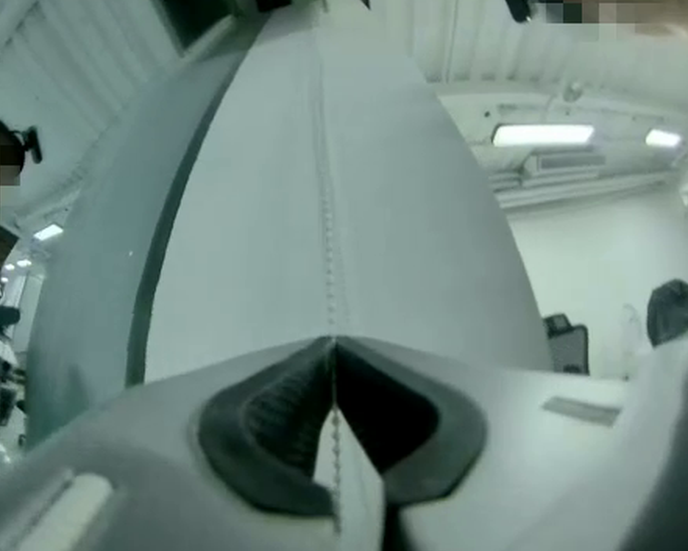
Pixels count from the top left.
**Question:** How far do you reckon the surface at x=439, y=28 is from the surface at x=255, y=230? Roughly is fine.
**Answer:** 69 inches.

**Question:** how far behind the surface at x=439, y=28, depth-wise, is the surface at x=514, y=203? Roughly is fine.
**Answer:** 57 inches.

**Question:** What's the depth of the surface at x=255, y=230 in this frame? Roughly is fine.
**Answer:** 8 inches.

**Question:** How much distance separates the camera from the surface at x=344, y=308? Roughly is fine.
**Answer:** 7 inches.

**Question:** Of the surface at x=200, y=21 and the surface at x=443, y=322, which lies nearer to the camera?
**Answer:** The surface at x=443, y=322.

**Question:** Checking: how far is the surface at x=428, y=253 from my camera right now? Roughly is fine.
**Answer:** 7 inches.

